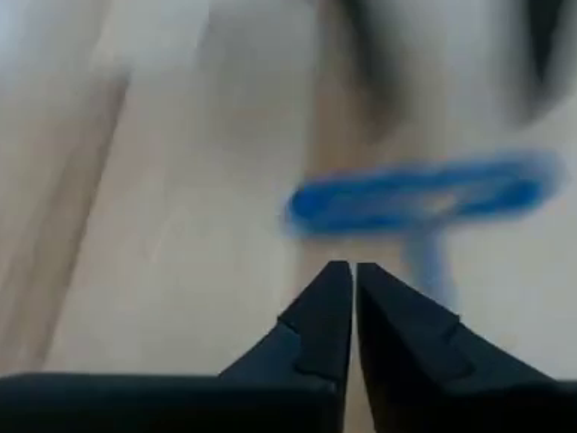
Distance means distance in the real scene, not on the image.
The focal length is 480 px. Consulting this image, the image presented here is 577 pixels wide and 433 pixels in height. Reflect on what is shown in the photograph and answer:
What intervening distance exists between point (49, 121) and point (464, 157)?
0.14m

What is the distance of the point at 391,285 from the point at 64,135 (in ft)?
0.45

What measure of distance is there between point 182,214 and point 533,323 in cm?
10.7

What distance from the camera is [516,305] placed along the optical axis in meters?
0.13

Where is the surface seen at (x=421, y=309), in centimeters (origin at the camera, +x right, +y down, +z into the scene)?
(2.2, 1.5, 7.8)

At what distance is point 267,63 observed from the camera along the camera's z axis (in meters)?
0.18

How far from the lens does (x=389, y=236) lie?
0.469 ft

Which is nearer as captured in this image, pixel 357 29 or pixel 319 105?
pixel 357 29

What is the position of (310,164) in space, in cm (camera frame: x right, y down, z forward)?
(0.7, -1.7, 15.6)

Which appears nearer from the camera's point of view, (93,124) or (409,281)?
(409,281)

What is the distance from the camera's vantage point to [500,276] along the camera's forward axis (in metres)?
0.13

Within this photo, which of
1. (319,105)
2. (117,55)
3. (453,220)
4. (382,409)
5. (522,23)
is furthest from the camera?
(117,55)

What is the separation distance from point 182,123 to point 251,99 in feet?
0.08

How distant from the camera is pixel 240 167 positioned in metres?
0.16

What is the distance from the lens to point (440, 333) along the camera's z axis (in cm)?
7.0

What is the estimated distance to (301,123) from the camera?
16.3cm

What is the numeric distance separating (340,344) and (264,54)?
0.446 ft

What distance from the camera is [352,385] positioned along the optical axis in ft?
0.42

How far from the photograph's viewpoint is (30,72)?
18.8 cm

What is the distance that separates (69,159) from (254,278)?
0.262 feet

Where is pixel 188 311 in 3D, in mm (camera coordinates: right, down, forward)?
(-29, 27, 141)

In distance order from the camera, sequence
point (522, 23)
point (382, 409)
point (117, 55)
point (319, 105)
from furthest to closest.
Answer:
point (117, 55), point (319, 105), point (522, 23), point (382, 409)

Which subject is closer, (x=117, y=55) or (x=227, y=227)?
(x=227, y=227)
